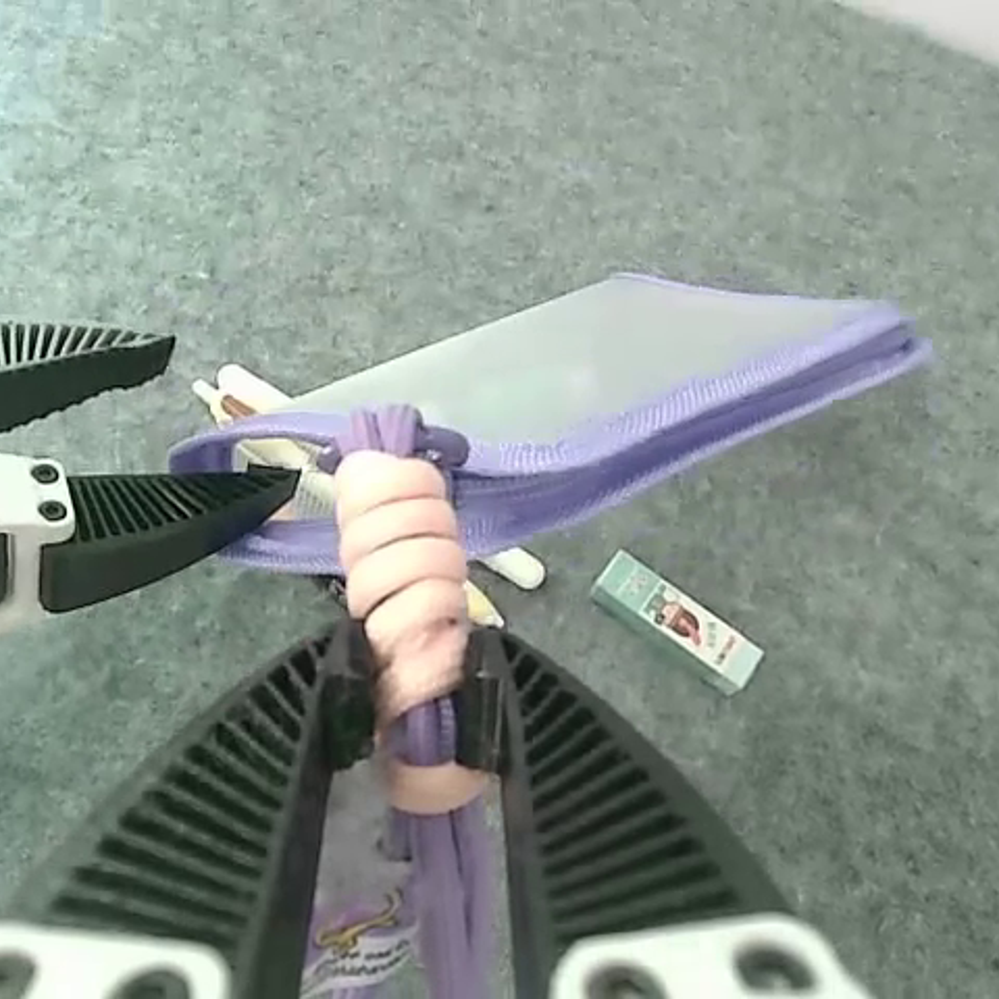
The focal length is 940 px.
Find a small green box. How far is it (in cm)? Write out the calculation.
Position in the image: (629, 592)
Endpoints: (602, 571), (749, 676)
Size in pixels = √((749 - 602)² + (676 - 571)²) = 181 px
True size ≈ 5.9 cm
Depth = focal length · true size / size in pixels = 940 · 5.9 / 181 = 30.6 cm
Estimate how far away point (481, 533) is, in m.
0.209
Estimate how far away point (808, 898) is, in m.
0.300
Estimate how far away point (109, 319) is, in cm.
36.5
